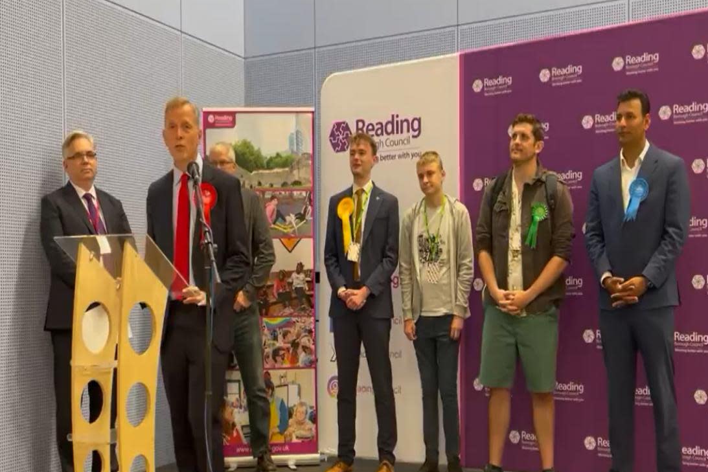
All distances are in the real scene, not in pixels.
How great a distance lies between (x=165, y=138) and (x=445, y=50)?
3155 millimetres

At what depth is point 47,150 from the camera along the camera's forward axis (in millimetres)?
4148

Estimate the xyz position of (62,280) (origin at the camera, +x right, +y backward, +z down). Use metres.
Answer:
(-1.60, -3.87, 0.24)

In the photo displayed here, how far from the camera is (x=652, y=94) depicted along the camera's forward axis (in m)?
3.78

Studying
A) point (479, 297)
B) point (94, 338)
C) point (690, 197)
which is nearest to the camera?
point (94, 338)

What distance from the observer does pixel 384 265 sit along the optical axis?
404 centimetres

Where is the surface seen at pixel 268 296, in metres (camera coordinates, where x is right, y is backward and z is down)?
(-0.56, -4.64, 0.39)

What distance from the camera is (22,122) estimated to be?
13.1 feet

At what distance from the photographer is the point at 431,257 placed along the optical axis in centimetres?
406

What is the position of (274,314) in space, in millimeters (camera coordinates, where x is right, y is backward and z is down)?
(-522, -4643, 513)

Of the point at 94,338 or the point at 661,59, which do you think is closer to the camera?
the point at 94,338

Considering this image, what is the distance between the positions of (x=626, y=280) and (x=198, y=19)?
12.6 feet

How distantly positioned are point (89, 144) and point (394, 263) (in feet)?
6.10

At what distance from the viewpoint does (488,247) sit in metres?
3.89

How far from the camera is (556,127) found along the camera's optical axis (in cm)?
406

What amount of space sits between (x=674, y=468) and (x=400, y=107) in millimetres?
2562

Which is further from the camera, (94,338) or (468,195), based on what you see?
(468,195)

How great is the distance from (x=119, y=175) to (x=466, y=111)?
2.27 meters

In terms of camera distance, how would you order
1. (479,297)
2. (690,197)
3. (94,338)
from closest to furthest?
1. (94,338)
2. (690,197)
3. (479,297)

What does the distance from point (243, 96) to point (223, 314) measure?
3523 mm

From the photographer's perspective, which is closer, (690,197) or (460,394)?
(690,197)

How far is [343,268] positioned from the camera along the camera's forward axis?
13.6ft

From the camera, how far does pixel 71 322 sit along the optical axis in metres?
3.85
